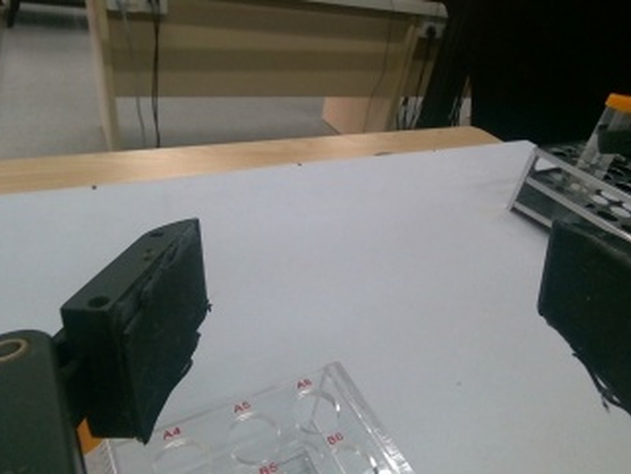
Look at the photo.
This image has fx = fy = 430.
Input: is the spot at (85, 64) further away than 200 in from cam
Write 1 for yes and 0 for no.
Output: 0
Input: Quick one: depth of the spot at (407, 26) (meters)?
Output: 1.686 m.
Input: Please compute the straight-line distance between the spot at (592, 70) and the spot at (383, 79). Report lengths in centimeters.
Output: 85.9 cm.
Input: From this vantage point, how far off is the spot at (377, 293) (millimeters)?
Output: 317 mm.
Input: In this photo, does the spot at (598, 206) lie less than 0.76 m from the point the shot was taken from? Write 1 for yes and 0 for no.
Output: 1
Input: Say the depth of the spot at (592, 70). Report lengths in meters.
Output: 1.068 m.
